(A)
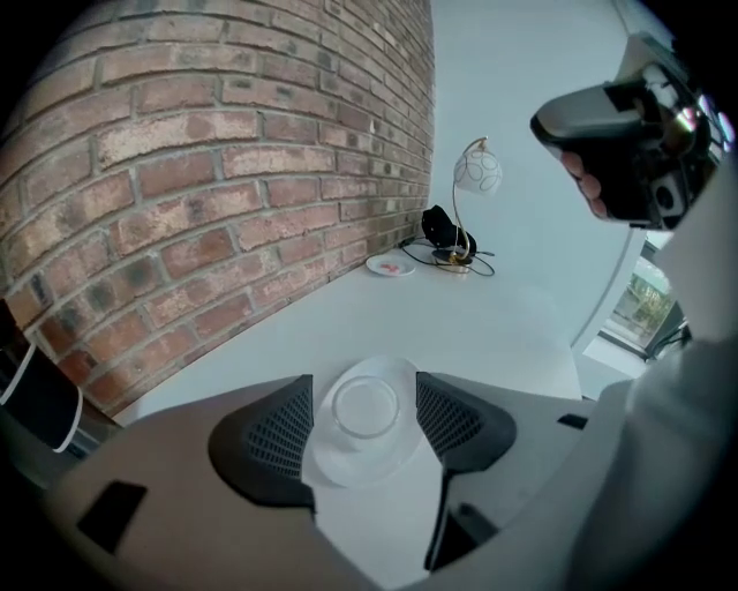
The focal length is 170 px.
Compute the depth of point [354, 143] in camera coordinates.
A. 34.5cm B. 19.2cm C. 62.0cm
A
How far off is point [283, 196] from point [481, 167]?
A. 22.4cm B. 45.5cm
B
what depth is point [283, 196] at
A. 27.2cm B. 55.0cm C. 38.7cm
A
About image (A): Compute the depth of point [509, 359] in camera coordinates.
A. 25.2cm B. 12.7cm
A
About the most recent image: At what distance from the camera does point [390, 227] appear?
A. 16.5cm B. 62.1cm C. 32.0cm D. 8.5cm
B
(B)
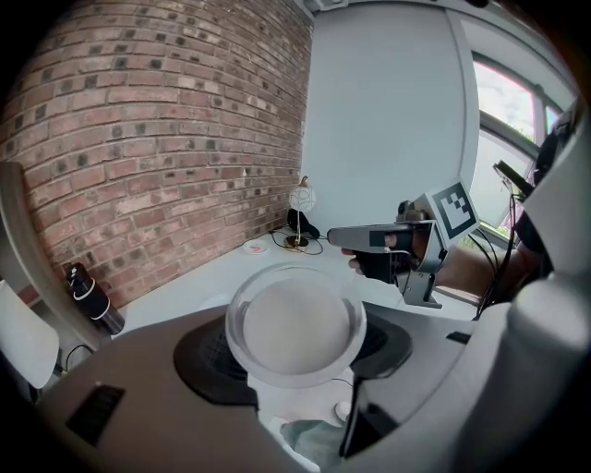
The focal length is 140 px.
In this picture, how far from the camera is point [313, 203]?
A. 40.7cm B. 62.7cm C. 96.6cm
B
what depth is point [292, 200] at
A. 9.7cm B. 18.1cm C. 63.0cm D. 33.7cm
C
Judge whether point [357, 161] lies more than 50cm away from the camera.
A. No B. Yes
B
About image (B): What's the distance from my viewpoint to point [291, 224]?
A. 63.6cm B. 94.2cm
B
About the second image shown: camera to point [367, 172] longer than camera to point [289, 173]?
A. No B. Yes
A
